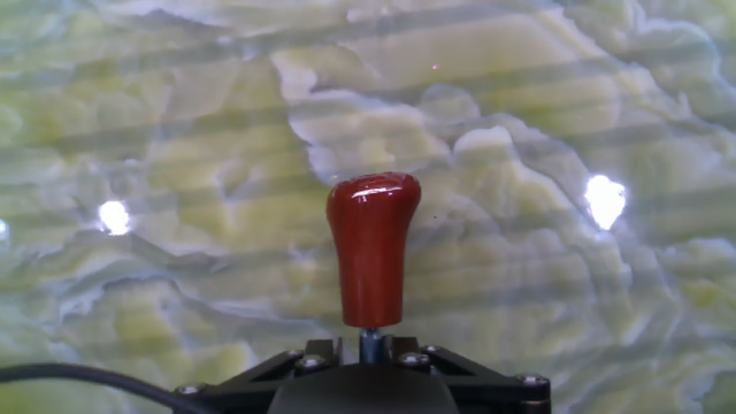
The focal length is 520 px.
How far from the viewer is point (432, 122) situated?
0.949 feet

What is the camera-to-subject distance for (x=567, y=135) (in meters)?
0.29

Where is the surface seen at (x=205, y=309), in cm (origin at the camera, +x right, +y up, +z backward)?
(-9.5, -6.1, -29.7)

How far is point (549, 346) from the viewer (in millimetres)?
291

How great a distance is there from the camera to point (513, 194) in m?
0.29

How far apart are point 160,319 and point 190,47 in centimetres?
15.5

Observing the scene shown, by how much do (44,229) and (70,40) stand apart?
108 millimetres

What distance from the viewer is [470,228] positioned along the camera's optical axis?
0.954 ft

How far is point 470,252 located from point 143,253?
0.19 m

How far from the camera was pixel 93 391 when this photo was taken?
0.985 ft

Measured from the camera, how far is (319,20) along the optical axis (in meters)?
0.29

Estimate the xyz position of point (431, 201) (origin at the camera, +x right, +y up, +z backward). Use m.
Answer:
(0.034, 0.000, -0.291)

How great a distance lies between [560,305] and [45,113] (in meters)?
0.31

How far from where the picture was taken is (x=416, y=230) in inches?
11.49

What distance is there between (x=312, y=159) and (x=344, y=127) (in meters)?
0.03

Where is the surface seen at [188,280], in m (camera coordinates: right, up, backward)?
(-0.104, -0.044, -0.296)

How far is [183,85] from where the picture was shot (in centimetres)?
29.3

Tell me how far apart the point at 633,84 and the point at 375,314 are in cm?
19.0
